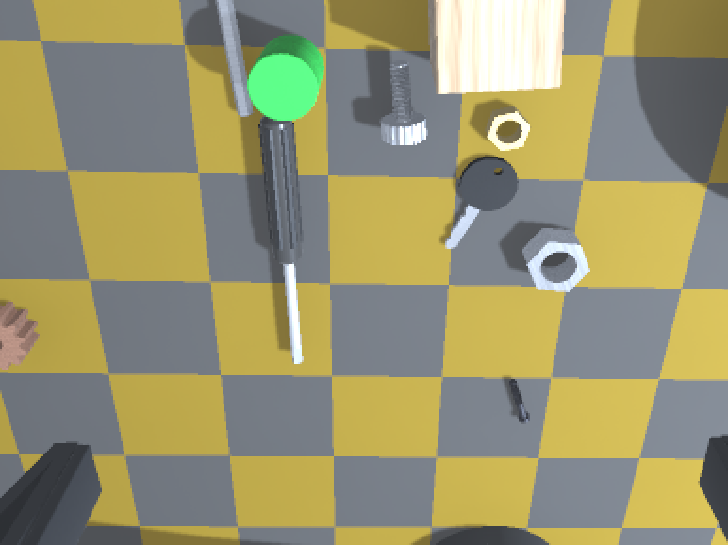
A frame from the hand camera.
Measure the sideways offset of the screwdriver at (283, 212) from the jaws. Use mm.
Left: 50mm.

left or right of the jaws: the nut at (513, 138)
Right.

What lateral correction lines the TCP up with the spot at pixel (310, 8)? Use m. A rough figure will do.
Left: 0.03m.

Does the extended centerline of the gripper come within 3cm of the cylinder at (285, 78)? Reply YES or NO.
NO.

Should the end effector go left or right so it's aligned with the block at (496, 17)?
Right.

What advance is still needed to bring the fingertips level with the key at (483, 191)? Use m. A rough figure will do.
Roughly 0.21m.

